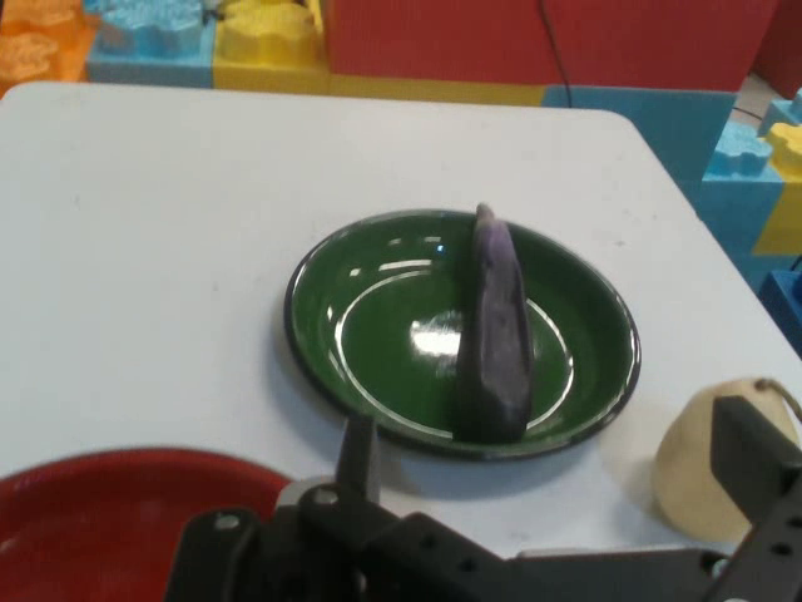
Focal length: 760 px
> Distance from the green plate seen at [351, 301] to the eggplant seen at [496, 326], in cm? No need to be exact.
Looks like 10 cm.
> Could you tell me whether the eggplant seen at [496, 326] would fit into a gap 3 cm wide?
No
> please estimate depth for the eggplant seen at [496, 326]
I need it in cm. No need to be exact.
The camera is 46 cm from the eggplant seen at [496, 326].
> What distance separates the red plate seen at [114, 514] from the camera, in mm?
About 361 mm.
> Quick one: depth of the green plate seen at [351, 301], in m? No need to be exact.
Its depth is about 0.51 m.
